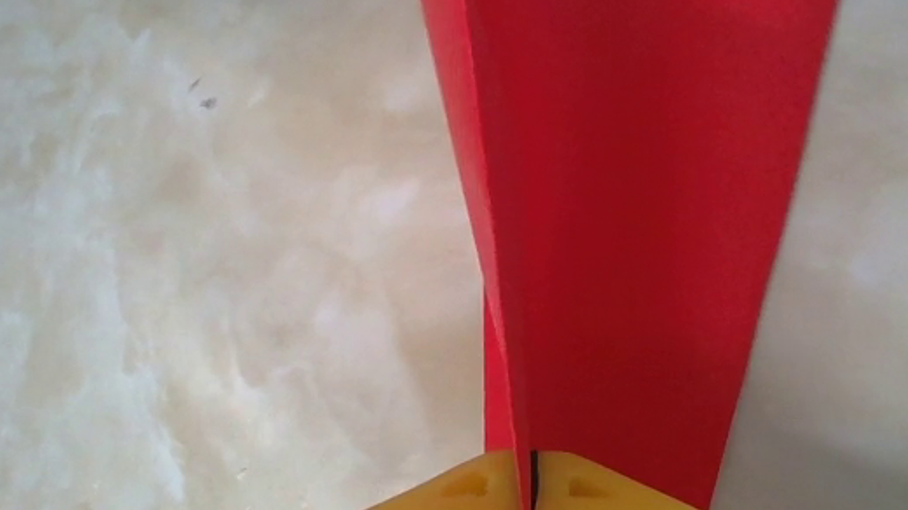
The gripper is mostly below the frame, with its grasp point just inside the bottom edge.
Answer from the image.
How far do I need to slide sideways to line up with the red paper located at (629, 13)? [cm] Use signs: + is right.
1.8
How far does the arm still need to advance before the fingertips are even with the red paper? [cm]
6.2
